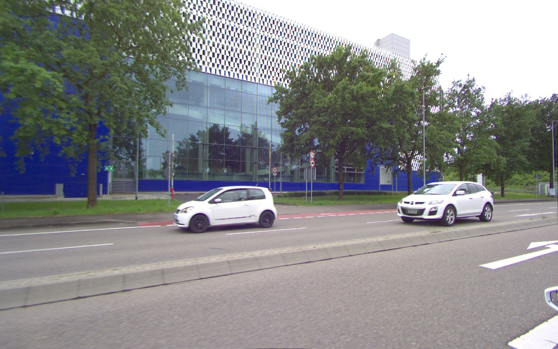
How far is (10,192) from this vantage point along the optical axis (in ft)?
84.8

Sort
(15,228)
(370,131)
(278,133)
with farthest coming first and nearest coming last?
(278,133)
(370,131)
(15,228)

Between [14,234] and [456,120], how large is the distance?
38504mm

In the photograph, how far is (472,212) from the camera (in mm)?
11427

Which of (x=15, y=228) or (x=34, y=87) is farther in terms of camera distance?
(x=34, y=87)

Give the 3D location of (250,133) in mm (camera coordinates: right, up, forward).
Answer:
(-6936, 9292, 64678)

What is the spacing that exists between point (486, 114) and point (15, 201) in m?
45.2

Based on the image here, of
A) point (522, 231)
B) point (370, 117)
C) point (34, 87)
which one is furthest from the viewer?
point (370, 117)

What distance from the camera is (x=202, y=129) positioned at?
2427 inches

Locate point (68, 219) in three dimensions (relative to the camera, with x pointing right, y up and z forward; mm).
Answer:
(-8612, -1674, 11587)

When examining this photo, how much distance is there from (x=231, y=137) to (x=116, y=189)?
29.2 metres

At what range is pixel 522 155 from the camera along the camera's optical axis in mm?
42655

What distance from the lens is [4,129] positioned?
25704mm

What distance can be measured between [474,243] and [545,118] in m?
53.0

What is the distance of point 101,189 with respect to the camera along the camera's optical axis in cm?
2925

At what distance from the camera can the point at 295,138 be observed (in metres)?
25.3

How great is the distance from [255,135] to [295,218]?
52495mm

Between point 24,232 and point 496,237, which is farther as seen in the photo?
point 24,232

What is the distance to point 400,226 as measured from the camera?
9683 millimetres

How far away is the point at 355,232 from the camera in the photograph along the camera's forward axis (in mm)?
8416

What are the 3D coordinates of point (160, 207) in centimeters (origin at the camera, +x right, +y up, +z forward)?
(-659, -163, 1564)

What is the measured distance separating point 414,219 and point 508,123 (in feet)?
124
